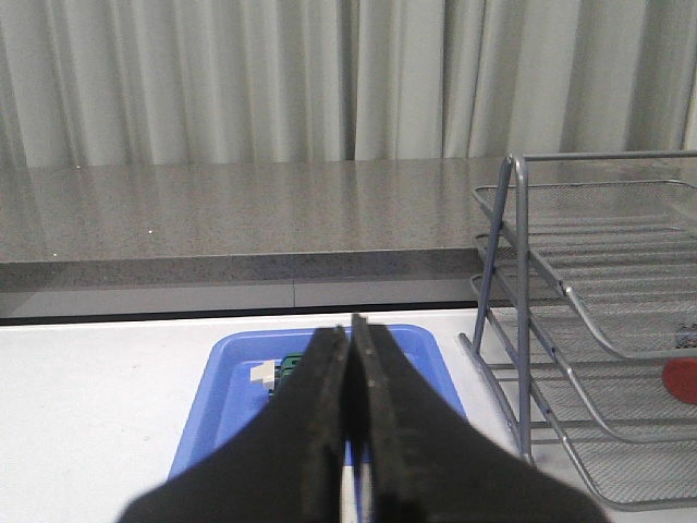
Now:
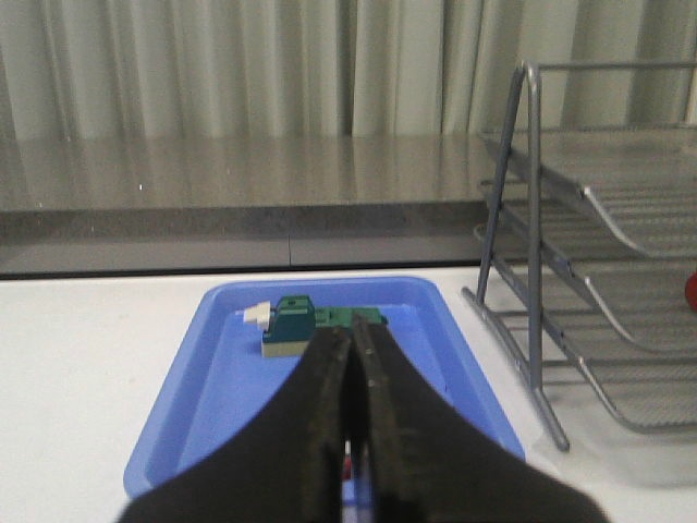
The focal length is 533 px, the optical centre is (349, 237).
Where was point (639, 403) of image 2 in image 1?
[621, 471]
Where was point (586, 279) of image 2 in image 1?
[568, 369]
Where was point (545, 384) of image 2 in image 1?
[534, 443]
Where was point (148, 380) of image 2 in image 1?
[161, 441]
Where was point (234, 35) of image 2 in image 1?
[239, 64]
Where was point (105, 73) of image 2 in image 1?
[113, 102]
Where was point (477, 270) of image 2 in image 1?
[474, 318]
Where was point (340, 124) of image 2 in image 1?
[342, 149]
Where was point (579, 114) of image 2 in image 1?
[579, 137]
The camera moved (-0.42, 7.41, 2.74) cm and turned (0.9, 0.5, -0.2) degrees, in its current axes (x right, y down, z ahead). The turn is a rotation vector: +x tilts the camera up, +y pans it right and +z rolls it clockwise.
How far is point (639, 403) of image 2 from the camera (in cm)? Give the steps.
In image 1: (621, 471)
Lens distortion: small
With the camera's turn undone = (621, 471) rotated by (-0.9, -0.5, 0.2) degrees = (616, 481)
Disparity in y = 481 - 403 = 78 px
Pixels from centre = 481 - 237 = 244 px
Depth = (focal length * move down - pixels from centre * move ahead) / disparity = (533 * 7.41 - 244 * 2.74) / 78 = (3949.53 - 668.56) / 78 = 3280.97 / 78 = 42.1 cm
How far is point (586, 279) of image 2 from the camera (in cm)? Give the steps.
In image 1: (568, 369)
Lens distortion: small
With the camera's turn undone = (568, 369) rotated by (-0.9, -0.5, 0.2) degrees = (563, 378)
Disparity in y = 378 - 279 = 99 px
Pixels from centre = 378 - 237 = 141 px
Depth = (focal length * move down - pixels from centre * move ahead) / disparity = (533 * 7.41 - 141 * 2.74) / 99 = (3949.53 - 386.34) / 99 = 3563.19 / 99 = 36.0 cm
